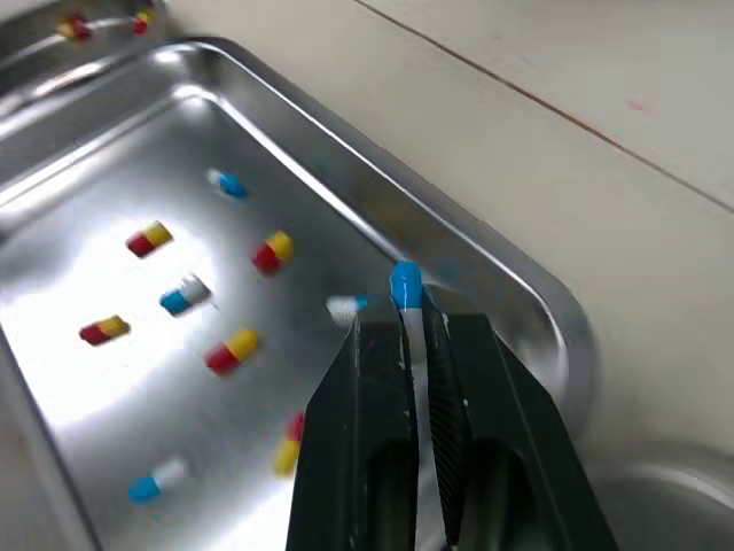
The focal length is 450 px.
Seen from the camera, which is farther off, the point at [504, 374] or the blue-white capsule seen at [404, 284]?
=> blue-white capsule seen at [404, 284]
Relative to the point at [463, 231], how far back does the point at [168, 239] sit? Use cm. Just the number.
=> 4.2
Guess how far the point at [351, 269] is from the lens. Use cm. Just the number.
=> 20.1
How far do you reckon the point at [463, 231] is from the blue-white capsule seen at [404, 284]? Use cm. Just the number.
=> 9.2
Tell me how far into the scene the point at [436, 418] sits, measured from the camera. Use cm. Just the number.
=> 7.5
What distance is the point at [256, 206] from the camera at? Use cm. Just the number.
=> 22.6
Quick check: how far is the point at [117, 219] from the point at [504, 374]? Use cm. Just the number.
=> 22.8
